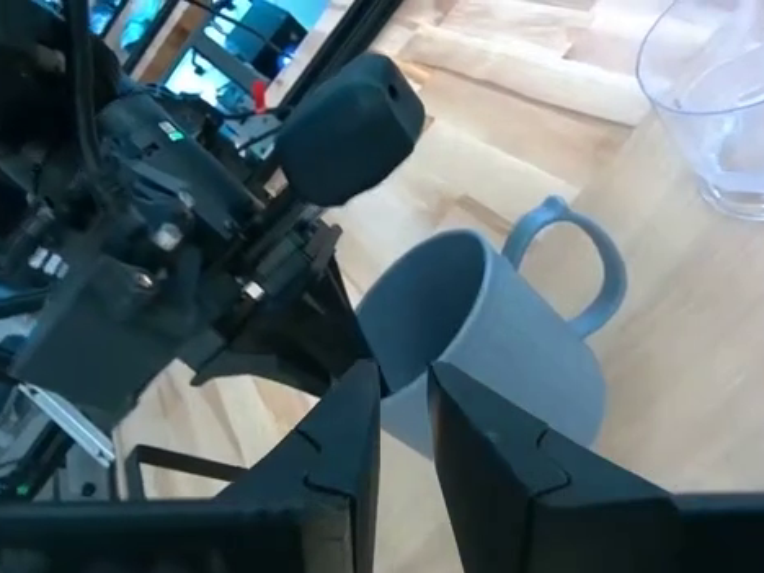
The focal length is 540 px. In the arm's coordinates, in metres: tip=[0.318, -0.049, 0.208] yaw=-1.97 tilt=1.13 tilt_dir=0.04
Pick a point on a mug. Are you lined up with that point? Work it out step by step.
Mug: at (453, 309)
Going straight down, the gripper lands at: (674, 518)
Error right in the picture ~ -0.048 m
Error up in the picture ~ 0.085 m
Picture right, in the arm's axes = (cos(yaw), sin(yaw)) = (cos(-1.97), sin(-1.97)) = (-0.389, -0.921)
Picture up, in the arm's axes = (-sin(yaw), cos(yaw)) = (0.921, -0.389)
Move = error right * picture right + error up * picture up = -0.048 * (-0.389, -0.921) + 0.085 * (0.921, -0.389) = (0.097, 0.011) m
New position = tip + move = (0.318, -0.049) + (0.097, 0.011) = (0.415, -0.038) m
Distance to move = sqrt(0.097**2 + 0.011**2) = 0.098 m
Lined up (within 0.02 m)? 0.098 >= 0.02, so no
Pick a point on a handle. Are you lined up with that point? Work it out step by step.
Handle: at (554, 213)
Going straight down, the gripper lands at: (674, 518)
Error right in the picture ~ 0.012 m (measured parallel to the ground, though from here the point appears left of the landing spot)
Error up in the picture ~ 0.098 m
Picture right, in the arm's axes = (cos(yaw), sin(yaw)) = (cos(-1.97), sin(-1.97)) = (-0.389, -0.921)
Picture up, in the arm's axes = (-sin(yaw), cos(yaw)) = (0.921, -0.389)
Move = error right * picture right + error up * picture up = 0.012 * (-0.389, -0.921) + 0.098 * (0.921, -0.389) = (0.086, -0.049) m
New position = tip + move = (0.318, -0.049) + (0.086, -0.049) = (0.404, -0.098) m
Distance to move = sqrt(0.086**2 + (-0.049)**2) = 0.099 m
Lined up (within 0.02 m)? 0.099 >= 0.02, so no
